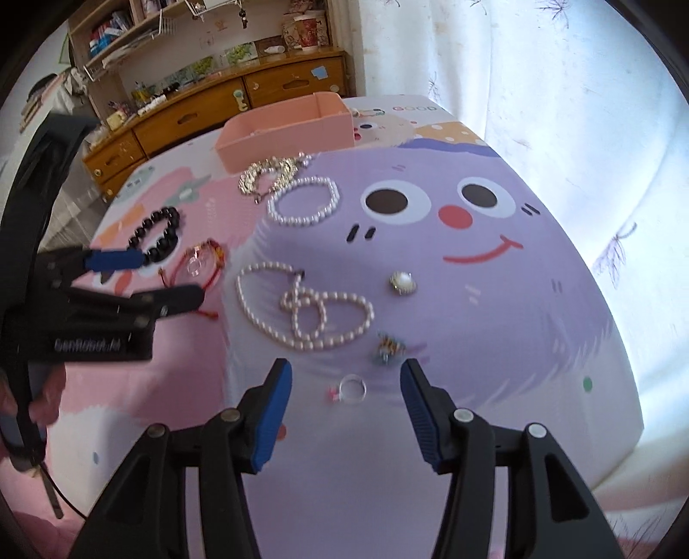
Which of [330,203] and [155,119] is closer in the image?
[330,203]

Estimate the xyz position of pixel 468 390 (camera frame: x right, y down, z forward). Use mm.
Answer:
(78, 60, 148)

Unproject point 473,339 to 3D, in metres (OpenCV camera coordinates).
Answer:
(0.087, 0.029, 0.164)

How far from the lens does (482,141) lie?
0.987 feet

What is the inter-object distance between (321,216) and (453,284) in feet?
0.42

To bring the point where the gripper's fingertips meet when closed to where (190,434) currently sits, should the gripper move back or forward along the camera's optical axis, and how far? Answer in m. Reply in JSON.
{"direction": "back", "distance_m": 0.062}

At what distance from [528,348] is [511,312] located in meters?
0.03

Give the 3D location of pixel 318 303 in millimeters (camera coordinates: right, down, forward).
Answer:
(-19, 5, 187)

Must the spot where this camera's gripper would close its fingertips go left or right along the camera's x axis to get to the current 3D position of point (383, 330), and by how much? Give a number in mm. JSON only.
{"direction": "right", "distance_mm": 24}

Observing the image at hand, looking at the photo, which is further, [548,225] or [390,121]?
[390,121]

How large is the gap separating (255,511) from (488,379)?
0.576 feet

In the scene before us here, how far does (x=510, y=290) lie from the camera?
0.587 feet

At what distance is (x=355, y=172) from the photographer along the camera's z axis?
0.881ft

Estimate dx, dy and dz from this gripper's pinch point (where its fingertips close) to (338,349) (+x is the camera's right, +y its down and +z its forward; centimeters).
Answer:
(-0.6, -0.2, 4.2)

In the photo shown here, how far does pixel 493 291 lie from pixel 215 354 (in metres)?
0.22

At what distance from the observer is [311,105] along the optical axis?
34.1cm

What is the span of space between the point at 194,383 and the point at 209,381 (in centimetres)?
1.3

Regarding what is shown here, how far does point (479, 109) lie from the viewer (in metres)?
0.28

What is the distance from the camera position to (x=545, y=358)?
0.15m

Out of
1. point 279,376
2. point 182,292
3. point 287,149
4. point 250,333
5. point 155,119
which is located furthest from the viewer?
point 155,119

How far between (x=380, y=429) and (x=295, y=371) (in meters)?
0.07

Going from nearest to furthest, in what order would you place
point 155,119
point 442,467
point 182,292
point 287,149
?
1. point 442,467
2. point 182,292
3. point 287,149
4. point 155,119

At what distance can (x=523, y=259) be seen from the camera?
7.56 inches

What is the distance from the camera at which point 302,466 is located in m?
0.14

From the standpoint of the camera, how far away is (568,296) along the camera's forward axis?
17.0cm

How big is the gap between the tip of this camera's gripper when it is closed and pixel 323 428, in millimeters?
49
